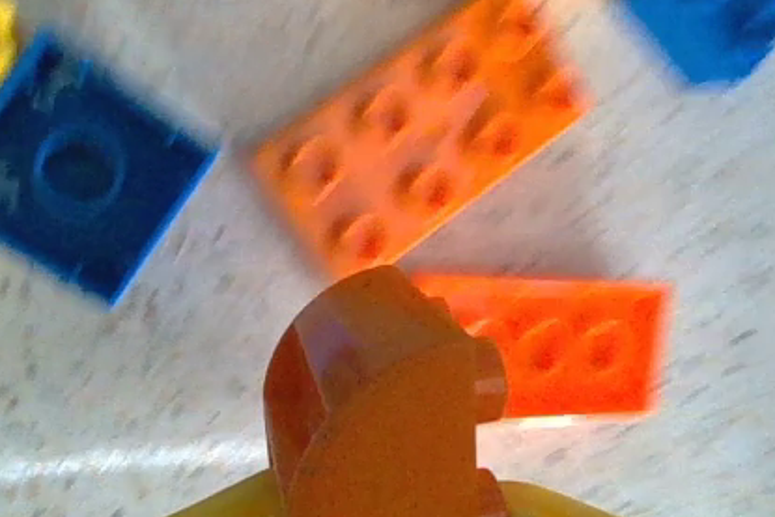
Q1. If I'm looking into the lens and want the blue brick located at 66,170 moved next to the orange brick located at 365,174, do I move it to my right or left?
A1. Left

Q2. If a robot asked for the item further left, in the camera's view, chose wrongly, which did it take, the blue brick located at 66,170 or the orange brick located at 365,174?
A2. The orange brick

